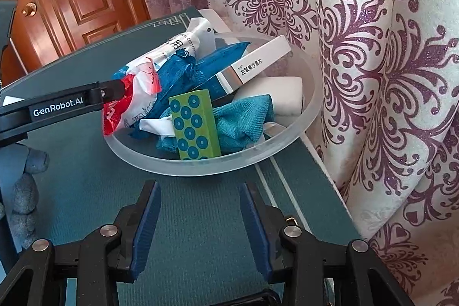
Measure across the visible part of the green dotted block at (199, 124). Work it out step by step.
True size ~ 3.2 cm
Opposite edges: (174, 129), (215, 122)
Apparent size = sqrt((215 - 174)**2 + (129 - 122)**2) = 42 px
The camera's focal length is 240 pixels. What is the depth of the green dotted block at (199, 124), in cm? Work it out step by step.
Depth = focal length * true size / apparent size = 240 * 3.2 / 42 = 18.3 cm
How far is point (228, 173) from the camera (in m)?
0.19
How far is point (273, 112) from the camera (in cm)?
18.1
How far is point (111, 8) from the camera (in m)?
0.94
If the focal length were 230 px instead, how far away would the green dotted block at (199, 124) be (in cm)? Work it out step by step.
Depth = focal length * true size / apparent size = 230 * 3.2 / 42 = 17.5 cm
